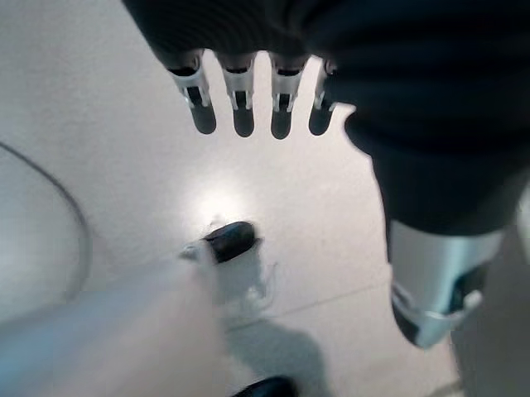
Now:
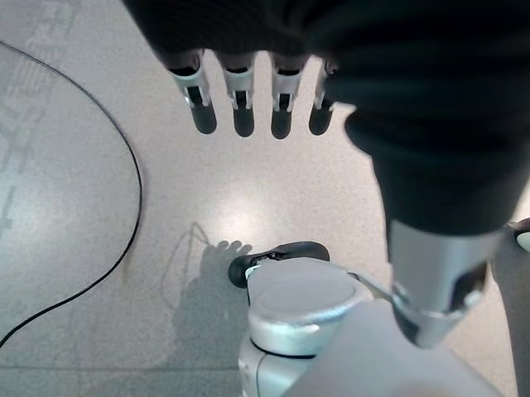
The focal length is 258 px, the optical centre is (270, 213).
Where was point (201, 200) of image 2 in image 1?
[129, 209]
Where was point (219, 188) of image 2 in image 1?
[143, 194]
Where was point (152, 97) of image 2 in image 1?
[54, 123]
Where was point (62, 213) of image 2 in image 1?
[3, 257]
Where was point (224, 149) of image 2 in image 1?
[139, 156]
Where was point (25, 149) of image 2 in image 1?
out of view
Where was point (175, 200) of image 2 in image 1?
[104, 216]
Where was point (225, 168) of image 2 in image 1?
[144, 174]
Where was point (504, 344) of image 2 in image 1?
hidden
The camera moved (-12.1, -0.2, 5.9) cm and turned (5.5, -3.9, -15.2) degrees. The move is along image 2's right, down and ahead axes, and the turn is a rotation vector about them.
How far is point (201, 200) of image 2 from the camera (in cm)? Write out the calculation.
Same point in image 1: (129, 209)
Lens distortion: small
Without the rotation = (129, 209) rotated by (-5.5, 3.9, 15.2) degrees = (154, 200)
Parallax in x = 154 − 201 = -47 px
Pixels from centre = 154 − 270 = -116 px
Depth = (focal length × move right − pixels from centre × move ahead) ÷ parallax = (258 × (-12.1) − (-116) × 5.9) ÷ (-47) = (-3121.8 − (-684.4)) ÷ (-47) = -2437.4 ÷ (-47) = 51.9 cm
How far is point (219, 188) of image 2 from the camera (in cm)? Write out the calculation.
Same point in image 1: (143, 194)
Lens distortion: small
Without the rotation = (143, 194) rotated by (-5.5, 3.9, 15.2) degrees = (171, 190)
Parallax in x = 171 − 219 = -48 px
Pixels from centre = 171 − 270 = -99 px
Depth = (focal length × move right − pixels from centre × move ahead) ÷ parallax = (258 × (-12.1) − (-99) × 5.9) ÷ (-48) = (-3121.8 − (-584.1)) ÷ (-48) = -2537.7 ÷ (-48) = 52.9 cm
